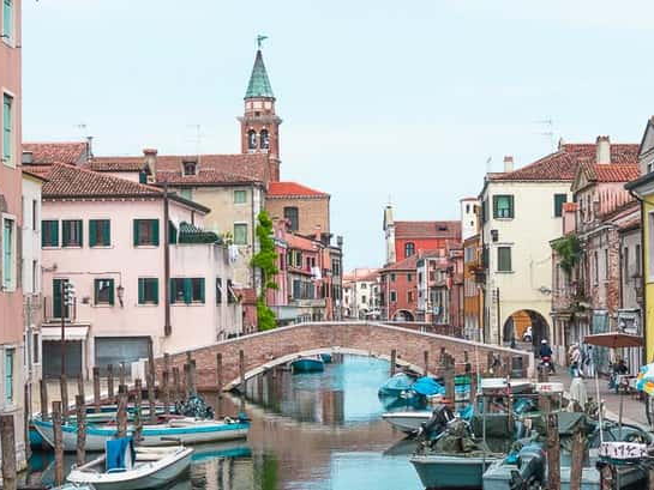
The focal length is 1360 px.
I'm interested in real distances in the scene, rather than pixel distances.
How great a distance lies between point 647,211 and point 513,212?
28.0 m

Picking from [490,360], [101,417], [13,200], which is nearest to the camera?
[13,200]

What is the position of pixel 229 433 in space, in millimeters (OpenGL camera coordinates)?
(-2205, -4277, -30899)

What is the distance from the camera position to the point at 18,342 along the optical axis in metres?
21.2

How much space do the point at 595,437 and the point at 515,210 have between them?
28365mm

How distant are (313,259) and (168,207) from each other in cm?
3290

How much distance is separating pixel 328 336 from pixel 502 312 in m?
9.28

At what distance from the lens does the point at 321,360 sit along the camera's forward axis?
2646 inches

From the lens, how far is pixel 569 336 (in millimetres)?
44520

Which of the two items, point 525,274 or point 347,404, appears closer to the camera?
point 347,404

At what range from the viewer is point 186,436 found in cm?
3022

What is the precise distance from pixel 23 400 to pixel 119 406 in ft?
14.4

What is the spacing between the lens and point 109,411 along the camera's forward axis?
107ft

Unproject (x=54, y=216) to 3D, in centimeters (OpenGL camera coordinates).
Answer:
(-873, 92, -4378)

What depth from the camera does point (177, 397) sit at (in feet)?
120

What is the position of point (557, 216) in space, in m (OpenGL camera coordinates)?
(8.62, 1.08, -50.63)

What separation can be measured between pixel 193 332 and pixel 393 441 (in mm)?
13665

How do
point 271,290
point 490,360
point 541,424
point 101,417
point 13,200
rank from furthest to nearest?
1. point 271,290
2. point 490,360
3. point 101,417
4. point 541,424
5. point 13,200

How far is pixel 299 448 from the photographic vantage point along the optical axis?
1230 inches

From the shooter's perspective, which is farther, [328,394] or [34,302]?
[328,394]

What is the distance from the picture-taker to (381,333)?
44.5m

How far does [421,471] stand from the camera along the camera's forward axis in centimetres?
2350

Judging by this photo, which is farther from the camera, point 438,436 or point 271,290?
point 271,290
